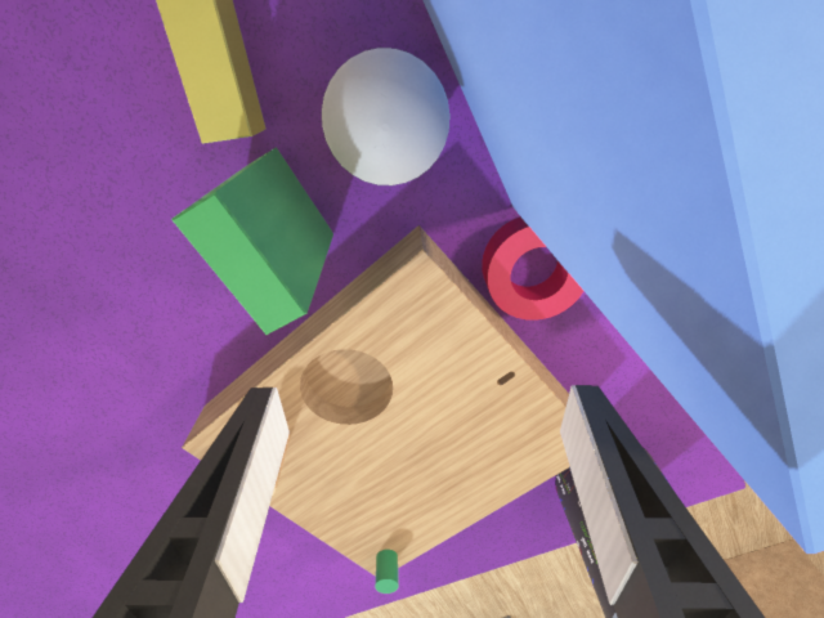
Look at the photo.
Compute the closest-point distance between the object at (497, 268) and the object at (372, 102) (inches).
2.3in
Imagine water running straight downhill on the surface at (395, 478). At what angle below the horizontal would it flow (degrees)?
0 degrees
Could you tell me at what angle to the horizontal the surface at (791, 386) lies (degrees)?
0 degrees
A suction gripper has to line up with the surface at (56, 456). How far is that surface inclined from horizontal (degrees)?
0 degrees
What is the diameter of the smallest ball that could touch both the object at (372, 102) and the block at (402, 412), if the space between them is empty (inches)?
1.2in
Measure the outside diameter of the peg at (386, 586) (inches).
0.6in
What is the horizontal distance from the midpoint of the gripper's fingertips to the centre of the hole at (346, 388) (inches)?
4.2in
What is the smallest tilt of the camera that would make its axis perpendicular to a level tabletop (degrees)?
27 degrees
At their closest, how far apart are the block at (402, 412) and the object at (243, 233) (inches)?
1.1in
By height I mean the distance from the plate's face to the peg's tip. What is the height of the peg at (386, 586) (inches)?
0.9in
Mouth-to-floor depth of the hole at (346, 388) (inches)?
0.6in
